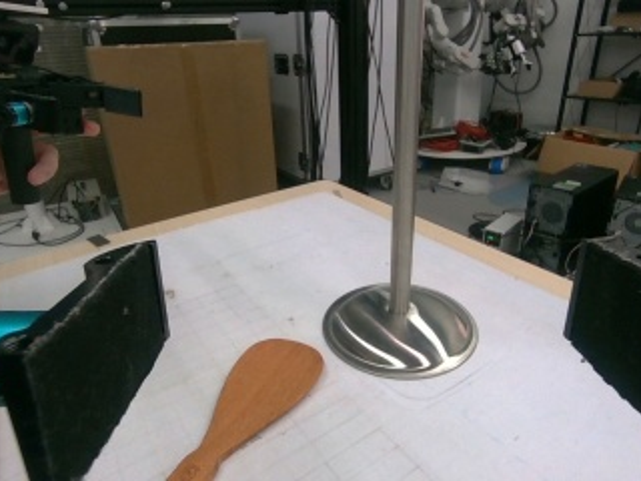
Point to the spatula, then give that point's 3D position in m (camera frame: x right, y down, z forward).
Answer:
(261, 395), at (-0.047, 0.123, 0.343)

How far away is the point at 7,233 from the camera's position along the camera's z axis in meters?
2.277

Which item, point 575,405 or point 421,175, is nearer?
point 575,405

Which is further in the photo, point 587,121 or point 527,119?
point 527,119

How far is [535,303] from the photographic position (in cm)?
44.9

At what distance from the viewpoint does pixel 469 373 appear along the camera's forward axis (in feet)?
1.191

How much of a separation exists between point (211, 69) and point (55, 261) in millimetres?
1562

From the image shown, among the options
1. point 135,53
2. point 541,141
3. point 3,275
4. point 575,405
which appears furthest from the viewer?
point 541,141

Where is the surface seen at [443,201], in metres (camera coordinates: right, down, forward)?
(0.747, -0.237, 2.648)

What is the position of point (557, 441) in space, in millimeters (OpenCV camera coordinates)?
(164, 140, 301)

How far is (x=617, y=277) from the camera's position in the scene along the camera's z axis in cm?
7.1

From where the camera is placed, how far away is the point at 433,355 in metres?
0.378

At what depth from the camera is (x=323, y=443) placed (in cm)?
30.8

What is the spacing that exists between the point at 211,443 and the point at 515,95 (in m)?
3.888

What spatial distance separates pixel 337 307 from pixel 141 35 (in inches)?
75.39

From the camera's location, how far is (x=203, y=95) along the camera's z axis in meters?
1.951

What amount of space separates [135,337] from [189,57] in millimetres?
2028

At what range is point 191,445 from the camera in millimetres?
313
